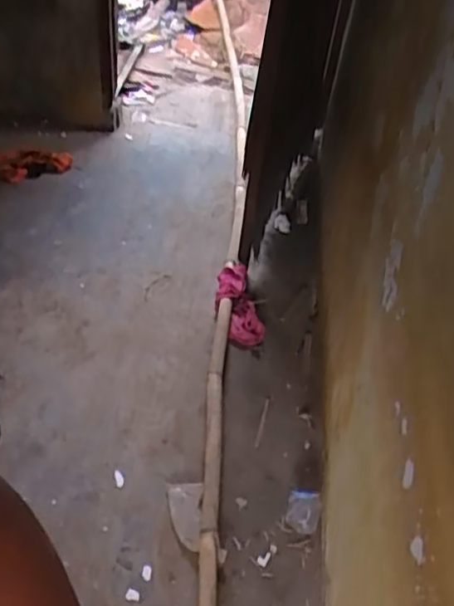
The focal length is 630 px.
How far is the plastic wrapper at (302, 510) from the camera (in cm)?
151.4
